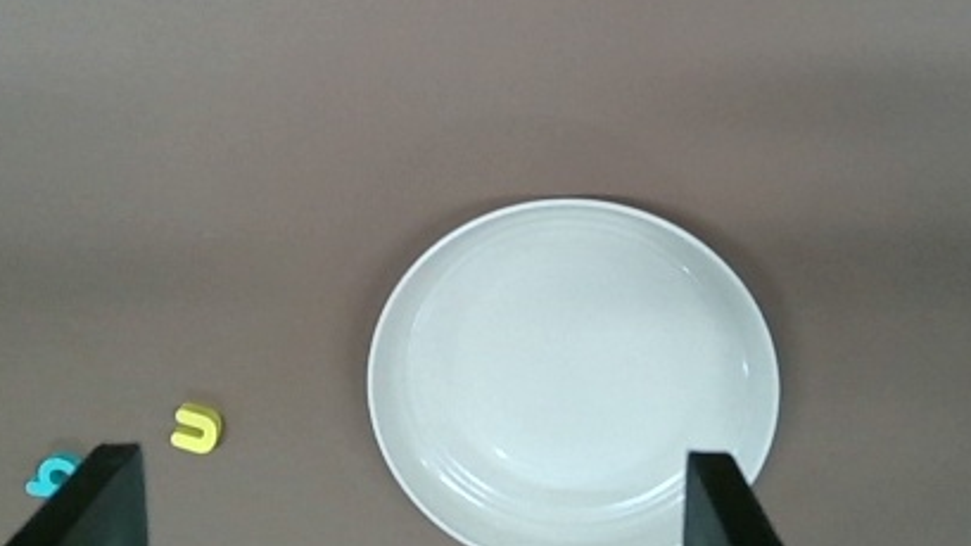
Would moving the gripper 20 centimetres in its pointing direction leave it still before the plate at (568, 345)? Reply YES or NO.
YES
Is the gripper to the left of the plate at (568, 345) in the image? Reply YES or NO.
YES
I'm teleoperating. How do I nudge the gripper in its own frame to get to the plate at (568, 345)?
5.6 centimetres right, 7.9 centimetres down and 28.9 centimetres forward
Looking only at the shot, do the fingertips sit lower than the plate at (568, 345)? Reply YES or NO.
YES
